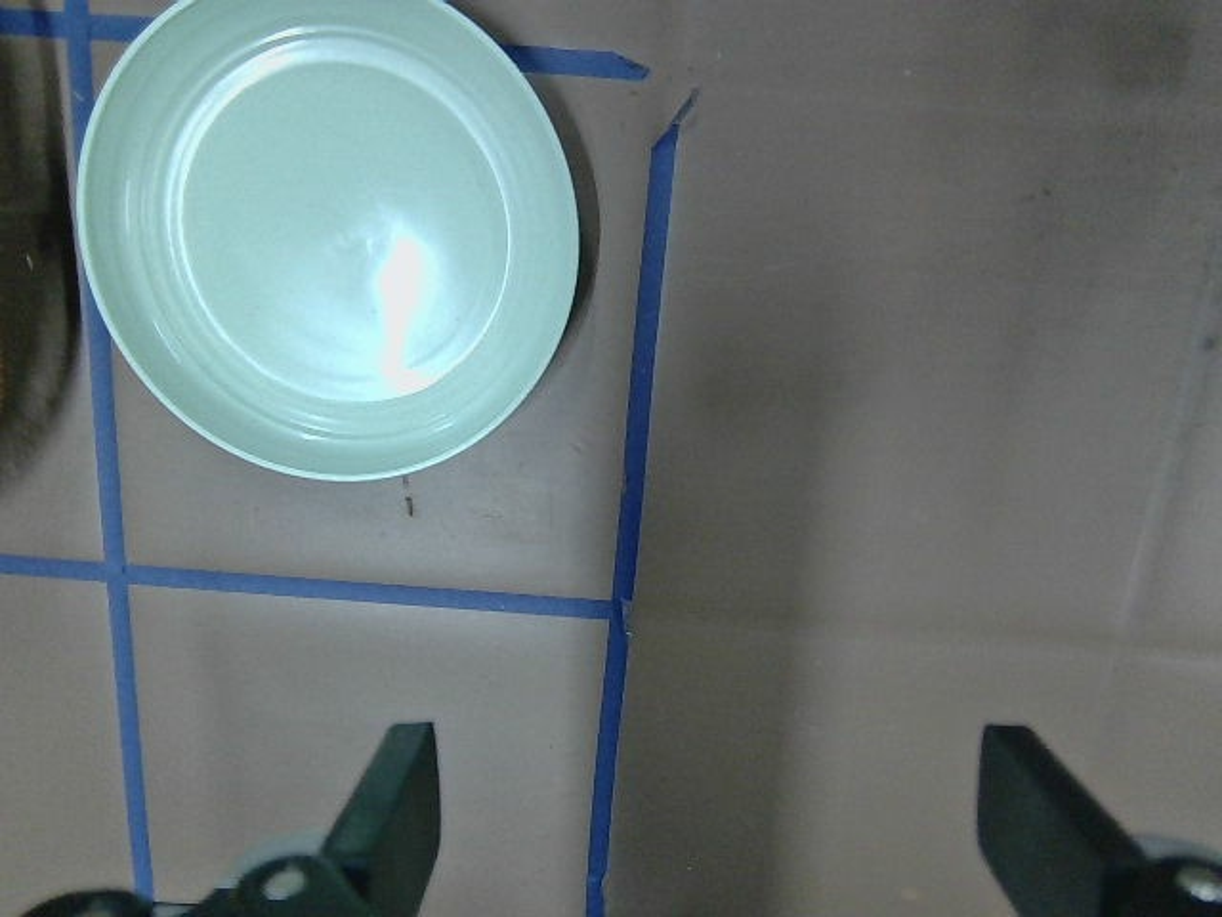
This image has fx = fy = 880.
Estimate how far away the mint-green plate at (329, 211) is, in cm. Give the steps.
Physical span: about 19.9 cm
Edge pixels: (81, 239), (577, 239)
Apparent span = 577 - 81 = 496 px
Depth = focal length * physical span / apparent span = 880 * 19.9 / 496 = 35.3 cm
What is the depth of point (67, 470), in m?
0.402
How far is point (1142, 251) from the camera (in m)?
0.379
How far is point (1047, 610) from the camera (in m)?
0.421
